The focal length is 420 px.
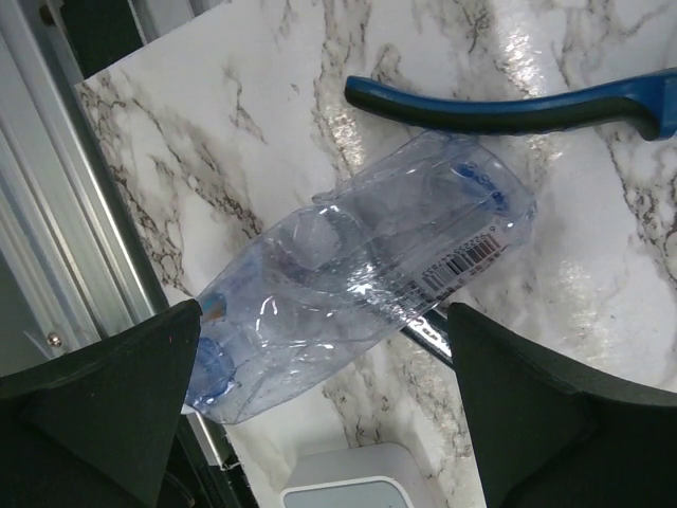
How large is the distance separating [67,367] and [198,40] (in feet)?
0.47

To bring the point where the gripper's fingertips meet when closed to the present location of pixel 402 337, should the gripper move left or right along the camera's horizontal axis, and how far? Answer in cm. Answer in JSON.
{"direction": "right", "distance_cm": 3.4}

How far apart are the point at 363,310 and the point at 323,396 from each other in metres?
0.07

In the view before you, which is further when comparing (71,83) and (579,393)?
(71,83)

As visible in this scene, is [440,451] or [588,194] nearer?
[588,194]

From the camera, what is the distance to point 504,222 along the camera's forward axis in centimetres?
14.7

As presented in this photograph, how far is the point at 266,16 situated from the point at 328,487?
8.27 inches

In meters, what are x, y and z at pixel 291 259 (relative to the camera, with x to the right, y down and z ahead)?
(-0.020, 0.000, 0.167)

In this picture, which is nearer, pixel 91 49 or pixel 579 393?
pixel 579 393

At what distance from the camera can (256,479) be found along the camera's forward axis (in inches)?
9.53

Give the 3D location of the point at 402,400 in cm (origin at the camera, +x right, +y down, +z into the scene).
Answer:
(2.9, 6.7, 19.6)

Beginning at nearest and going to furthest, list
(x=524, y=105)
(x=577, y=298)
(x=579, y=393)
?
(x=579, y=393)
(x=524, y=105)
(x=577, y=298)

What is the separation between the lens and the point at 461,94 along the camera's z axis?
0.492ft

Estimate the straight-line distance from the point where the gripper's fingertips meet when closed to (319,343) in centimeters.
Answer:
2.5

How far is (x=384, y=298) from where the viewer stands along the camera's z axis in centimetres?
16.0

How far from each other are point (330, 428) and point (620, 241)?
156 mm

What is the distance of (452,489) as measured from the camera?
0.20 m

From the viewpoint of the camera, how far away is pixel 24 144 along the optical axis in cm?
21.7

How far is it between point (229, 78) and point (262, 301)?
0.10 m

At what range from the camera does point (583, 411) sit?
6.7 cm

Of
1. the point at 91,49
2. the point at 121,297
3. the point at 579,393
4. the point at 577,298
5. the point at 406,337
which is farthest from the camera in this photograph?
the point at 121,297

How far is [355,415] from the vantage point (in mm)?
207

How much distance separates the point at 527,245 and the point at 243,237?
0.403 feet

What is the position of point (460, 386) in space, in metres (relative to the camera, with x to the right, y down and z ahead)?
(0.038, 0.041, 0.134)

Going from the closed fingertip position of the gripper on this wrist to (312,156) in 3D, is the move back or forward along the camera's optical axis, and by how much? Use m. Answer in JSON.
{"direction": "forward", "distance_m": 0.024}

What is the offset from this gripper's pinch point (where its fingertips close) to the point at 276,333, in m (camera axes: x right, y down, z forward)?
(-0.019, 0.011, 0.016)

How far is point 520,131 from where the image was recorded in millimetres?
142
